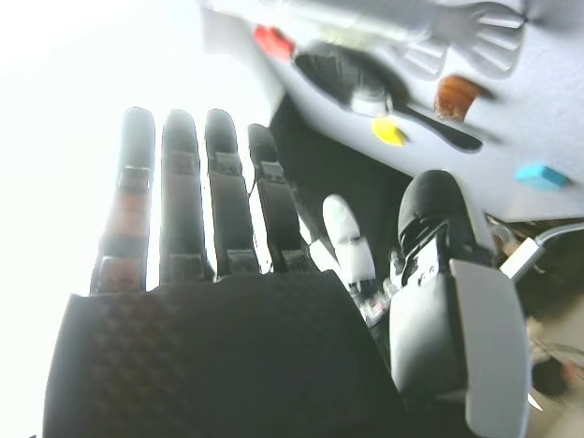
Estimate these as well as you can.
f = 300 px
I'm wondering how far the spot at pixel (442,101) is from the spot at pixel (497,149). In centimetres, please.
15.6 cm
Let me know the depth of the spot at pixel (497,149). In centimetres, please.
41.0 cm
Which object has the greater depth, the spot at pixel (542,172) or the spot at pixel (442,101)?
the spot at pixel (542,172)
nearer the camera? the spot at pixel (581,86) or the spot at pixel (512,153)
the spot at pixel (581,86)
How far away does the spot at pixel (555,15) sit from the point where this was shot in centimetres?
19.3 cm
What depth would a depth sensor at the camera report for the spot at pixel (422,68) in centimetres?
33.3 cm
